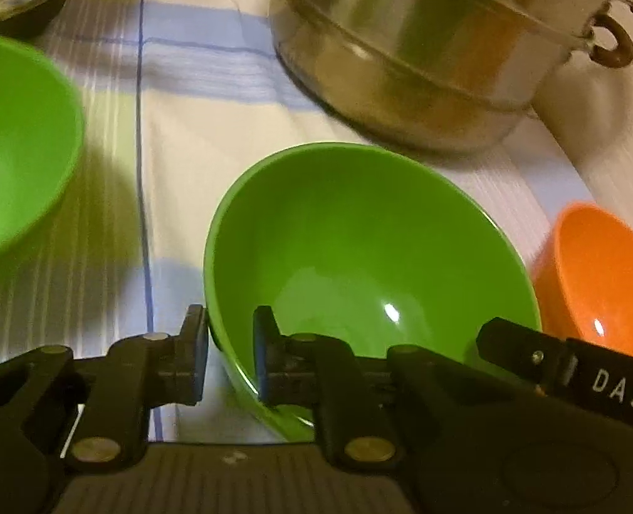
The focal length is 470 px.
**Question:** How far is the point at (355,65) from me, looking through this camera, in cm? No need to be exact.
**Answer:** About 31 cm.

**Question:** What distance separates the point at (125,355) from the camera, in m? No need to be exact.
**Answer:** Estimated at 0.09 m.

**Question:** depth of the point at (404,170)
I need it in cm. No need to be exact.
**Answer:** That's 22 cm.

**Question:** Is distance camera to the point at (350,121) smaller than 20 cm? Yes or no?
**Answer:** No.

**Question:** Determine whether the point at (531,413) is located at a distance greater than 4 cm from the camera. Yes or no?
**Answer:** Yes.

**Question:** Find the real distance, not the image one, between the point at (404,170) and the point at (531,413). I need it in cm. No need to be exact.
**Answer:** Roughly 17 cm.

